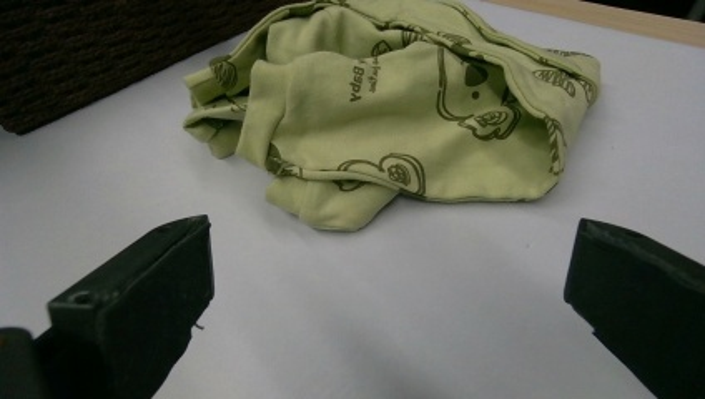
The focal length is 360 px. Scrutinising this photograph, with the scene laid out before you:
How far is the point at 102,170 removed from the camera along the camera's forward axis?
10.45 inches

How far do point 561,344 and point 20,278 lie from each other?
0.292 m

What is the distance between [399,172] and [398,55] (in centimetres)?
6.7

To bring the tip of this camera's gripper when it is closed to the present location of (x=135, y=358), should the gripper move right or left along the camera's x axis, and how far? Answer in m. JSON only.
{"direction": "left", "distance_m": 0.047}

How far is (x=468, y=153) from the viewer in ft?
0.689

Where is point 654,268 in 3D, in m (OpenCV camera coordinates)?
(0.057, 0.013, 0.067)

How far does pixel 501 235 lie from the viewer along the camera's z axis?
0.608 ft

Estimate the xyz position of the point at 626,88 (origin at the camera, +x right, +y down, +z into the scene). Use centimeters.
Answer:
(18.3, -7.4, 23.8)

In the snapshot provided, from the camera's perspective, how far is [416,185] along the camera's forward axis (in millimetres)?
201

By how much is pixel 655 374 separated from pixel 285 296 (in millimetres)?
146

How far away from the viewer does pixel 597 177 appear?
199 millimetres

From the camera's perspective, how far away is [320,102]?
0.197 metres

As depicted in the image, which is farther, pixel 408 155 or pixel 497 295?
pixel 408 155

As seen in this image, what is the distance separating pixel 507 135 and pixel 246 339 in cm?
17.8

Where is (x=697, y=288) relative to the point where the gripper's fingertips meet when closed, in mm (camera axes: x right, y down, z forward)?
(50, 7, -51)

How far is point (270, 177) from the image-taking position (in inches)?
9.31

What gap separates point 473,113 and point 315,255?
12.4 cm

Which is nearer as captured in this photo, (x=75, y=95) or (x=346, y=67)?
(x=346, y=67)

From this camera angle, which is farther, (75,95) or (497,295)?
(75,95)

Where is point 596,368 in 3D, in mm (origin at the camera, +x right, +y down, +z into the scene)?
(97, 66, 141)

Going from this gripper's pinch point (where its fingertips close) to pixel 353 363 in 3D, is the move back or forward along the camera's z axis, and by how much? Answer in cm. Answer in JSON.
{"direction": "forward", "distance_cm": 4.4}

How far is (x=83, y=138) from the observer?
11.63 inches

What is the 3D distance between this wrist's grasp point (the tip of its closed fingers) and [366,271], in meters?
0.076

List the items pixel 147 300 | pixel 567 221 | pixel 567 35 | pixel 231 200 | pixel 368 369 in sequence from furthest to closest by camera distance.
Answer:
1. pixel 567 35
2. pixel 231 200
3. pixel 567 221
4. pixel 368 369
5. pixel 147 300

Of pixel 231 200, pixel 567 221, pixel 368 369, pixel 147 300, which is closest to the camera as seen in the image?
pixel 147 300

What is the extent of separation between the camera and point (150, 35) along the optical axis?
32.5 centimetres

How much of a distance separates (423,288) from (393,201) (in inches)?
2.20
